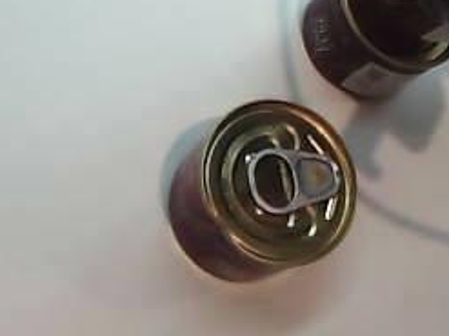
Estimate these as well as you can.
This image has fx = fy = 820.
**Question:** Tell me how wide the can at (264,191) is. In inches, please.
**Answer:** Around 2.4 inches.

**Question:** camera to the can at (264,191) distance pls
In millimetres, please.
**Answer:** Around 256 millimetres.

